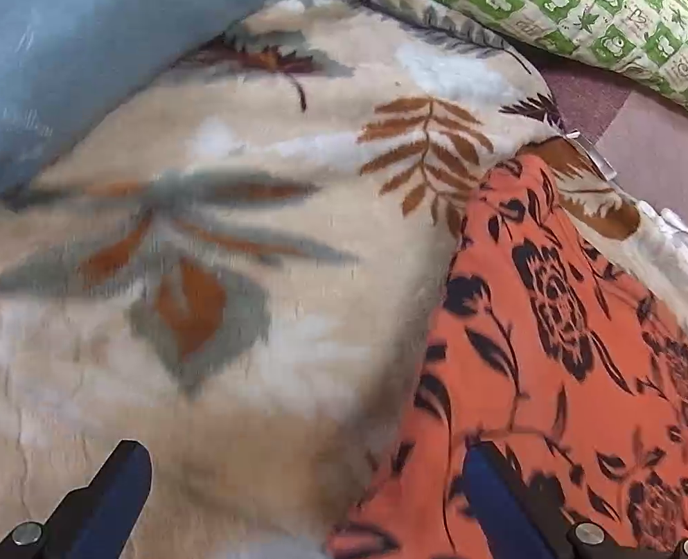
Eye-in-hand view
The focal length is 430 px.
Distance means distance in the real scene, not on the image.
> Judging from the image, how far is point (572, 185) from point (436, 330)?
Approximately 28.5 cm.
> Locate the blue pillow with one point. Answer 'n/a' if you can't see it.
(28, 55)
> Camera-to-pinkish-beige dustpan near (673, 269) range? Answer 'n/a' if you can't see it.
n/a
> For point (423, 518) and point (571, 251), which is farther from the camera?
Point (571, 251).
